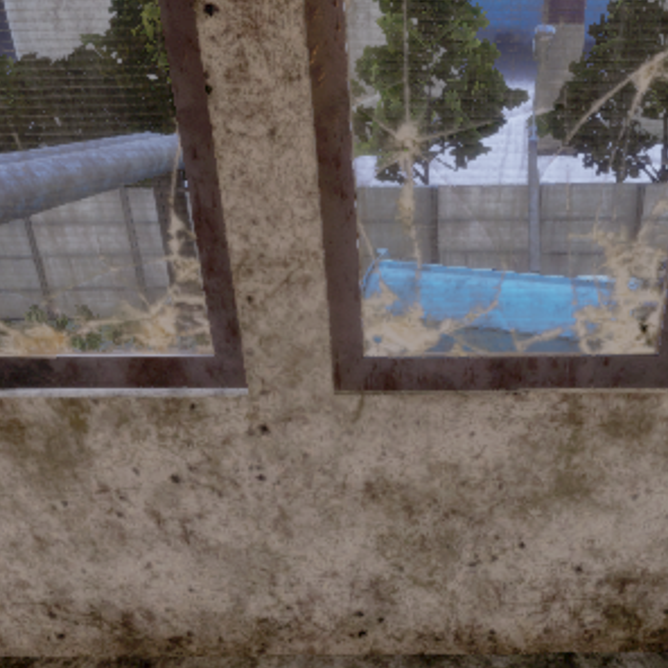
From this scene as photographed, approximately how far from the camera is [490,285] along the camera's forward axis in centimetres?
1469

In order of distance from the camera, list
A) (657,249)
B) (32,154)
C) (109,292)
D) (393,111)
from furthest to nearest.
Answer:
(393,111), (109,292), (657,249), (32,154)

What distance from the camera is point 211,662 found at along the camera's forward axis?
198cm

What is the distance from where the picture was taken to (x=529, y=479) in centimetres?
172

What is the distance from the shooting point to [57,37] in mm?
87990

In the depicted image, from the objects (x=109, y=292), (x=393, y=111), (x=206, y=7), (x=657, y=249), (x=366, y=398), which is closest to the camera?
(x=206, y=7)

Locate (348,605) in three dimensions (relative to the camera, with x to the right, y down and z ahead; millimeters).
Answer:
(40, 753, 1902)

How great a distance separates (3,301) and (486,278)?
15681 millimetres

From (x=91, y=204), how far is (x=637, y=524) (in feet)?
74.1

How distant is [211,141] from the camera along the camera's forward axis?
1626 millimetres

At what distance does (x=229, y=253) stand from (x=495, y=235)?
2044 cm

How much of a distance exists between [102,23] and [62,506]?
90014 millimetres

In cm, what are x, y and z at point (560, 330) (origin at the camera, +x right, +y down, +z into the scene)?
(432, -2, 1346)

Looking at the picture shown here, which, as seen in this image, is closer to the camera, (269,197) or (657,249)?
(269,197)

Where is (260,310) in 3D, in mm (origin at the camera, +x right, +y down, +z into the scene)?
(-152, -36, 1690)

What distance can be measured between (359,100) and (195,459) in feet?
288

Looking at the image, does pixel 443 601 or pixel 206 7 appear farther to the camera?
pixel 443 601

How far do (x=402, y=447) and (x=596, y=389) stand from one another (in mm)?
488

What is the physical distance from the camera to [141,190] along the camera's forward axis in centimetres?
2239

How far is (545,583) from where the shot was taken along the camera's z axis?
180 centimetres

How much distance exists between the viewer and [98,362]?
181 cm

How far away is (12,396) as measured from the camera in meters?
1.85

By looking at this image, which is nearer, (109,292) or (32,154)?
(32,154)
